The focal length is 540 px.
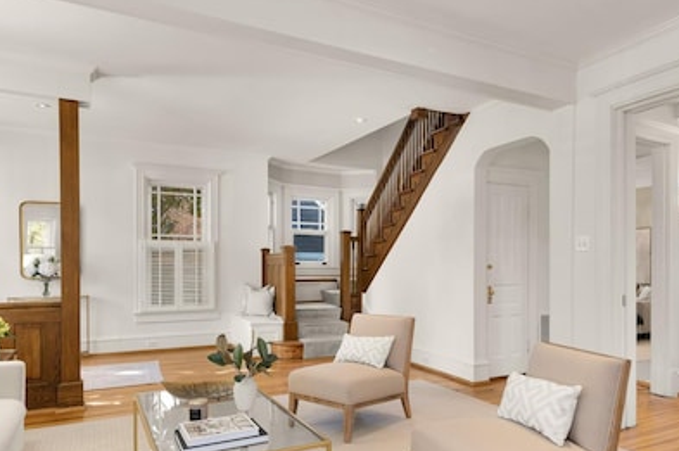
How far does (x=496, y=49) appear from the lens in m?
3.92

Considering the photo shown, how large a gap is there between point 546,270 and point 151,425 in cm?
465

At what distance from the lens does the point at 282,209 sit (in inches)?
352

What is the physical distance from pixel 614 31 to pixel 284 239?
20.2ft

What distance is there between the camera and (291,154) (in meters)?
7.95

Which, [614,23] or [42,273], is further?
[42,273]

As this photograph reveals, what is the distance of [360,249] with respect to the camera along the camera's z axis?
726 centimetres

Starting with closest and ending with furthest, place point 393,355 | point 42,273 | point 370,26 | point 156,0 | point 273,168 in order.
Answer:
point 156,0, point 370,26, point 393,355, point 42,273, point 273,168

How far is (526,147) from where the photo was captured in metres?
5.71

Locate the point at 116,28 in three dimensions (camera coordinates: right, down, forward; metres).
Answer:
(-1.52, -1.34, 4.01)

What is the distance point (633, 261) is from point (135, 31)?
3.99 m

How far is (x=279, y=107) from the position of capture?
5790 millimetres

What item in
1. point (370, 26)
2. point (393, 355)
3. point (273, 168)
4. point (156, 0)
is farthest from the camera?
point (273, 168)

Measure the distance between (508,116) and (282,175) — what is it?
4.67 meters

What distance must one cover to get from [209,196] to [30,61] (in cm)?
336

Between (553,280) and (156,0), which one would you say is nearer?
(156,0)

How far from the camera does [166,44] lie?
425cm

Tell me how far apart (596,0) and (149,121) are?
483 cm

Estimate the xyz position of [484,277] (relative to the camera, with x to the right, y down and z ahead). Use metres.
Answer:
(1.47, 0.53, 5.28)

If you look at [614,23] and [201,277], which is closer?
[614,23]

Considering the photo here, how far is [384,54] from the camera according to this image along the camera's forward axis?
3485mm

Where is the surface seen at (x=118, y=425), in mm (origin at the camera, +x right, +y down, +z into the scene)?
(-1615, 1485, 3999)

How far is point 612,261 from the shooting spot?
3827mm
